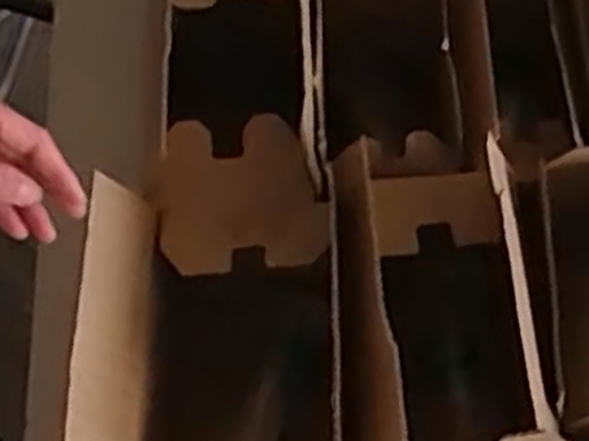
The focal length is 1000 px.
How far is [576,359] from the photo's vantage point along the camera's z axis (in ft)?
2.64

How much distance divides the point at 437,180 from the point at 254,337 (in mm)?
191

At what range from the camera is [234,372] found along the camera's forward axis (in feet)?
2.58

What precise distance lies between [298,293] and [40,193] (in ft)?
0.83

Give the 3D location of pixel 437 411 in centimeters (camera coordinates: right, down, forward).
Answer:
(11.7, 15.6, 81.0)

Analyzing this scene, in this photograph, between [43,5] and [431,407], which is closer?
[431,407]

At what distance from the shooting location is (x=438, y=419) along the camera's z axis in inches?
31.74

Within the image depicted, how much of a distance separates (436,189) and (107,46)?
2.791 ft

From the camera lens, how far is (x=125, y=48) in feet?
4.82

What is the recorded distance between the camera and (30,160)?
1.980 feet

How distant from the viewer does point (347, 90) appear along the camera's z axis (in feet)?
3.17

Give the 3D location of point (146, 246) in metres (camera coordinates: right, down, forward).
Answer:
(-0.103, 0.018, 0.708)

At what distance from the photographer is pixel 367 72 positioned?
93.7cm

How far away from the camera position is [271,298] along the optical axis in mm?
805

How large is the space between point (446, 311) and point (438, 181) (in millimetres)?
139

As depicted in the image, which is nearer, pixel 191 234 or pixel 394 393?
pixel 394 393

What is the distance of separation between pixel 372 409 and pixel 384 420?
0.01 metres

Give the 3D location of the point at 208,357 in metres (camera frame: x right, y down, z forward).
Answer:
(-0.067, 0.107, 0.789)

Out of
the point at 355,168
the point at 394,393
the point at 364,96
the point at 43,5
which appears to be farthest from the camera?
the point at 43,5

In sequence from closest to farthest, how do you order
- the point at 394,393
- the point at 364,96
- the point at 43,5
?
the point at 394,393, the point at 364,96, the point at 43,5

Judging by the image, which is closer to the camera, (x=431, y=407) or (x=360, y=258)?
(x=360, y=258)

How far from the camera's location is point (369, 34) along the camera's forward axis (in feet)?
2.97
